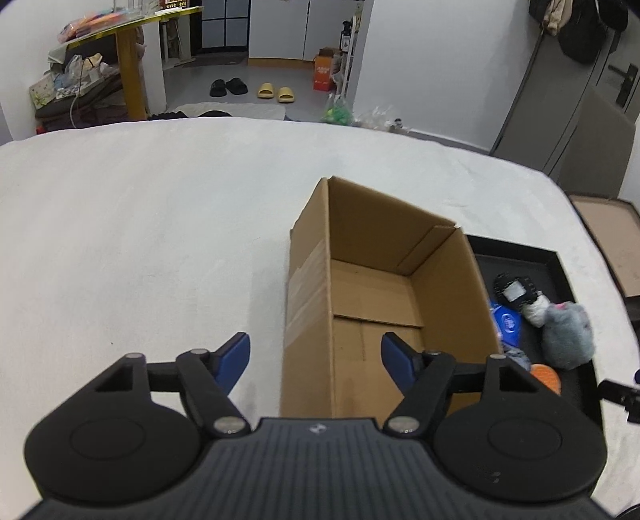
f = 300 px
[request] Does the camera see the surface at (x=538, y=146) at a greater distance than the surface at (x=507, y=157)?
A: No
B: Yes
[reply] A
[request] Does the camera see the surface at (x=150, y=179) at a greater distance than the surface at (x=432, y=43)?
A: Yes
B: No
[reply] B
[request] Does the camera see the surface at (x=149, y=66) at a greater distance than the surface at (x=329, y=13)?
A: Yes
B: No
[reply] B
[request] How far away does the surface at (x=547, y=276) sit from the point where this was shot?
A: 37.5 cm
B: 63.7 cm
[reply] A
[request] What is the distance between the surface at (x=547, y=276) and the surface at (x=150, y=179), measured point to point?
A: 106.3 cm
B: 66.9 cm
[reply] B
